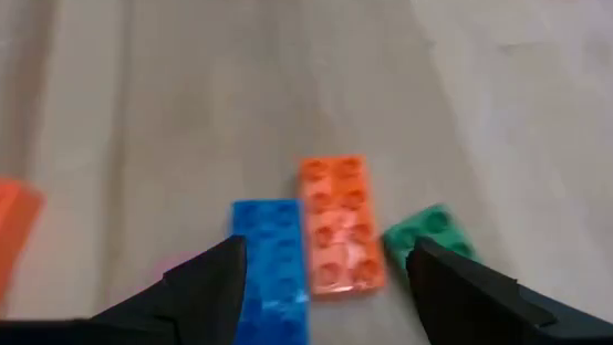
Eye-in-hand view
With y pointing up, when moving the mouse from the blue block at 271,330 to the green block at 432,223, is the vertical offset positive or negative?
Positive
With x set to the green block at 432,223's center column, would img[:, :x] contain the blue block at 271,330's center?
Yes
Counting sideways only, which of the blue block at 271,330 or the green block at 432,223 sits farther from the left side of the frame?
The green block
